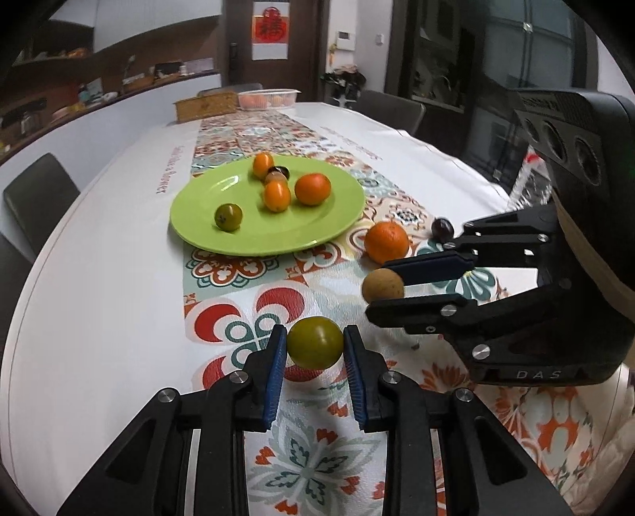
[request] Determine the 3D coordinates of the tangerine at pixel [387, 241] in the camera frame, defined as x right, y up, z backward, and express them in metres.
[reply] (0.059, 0.023, -0.192)
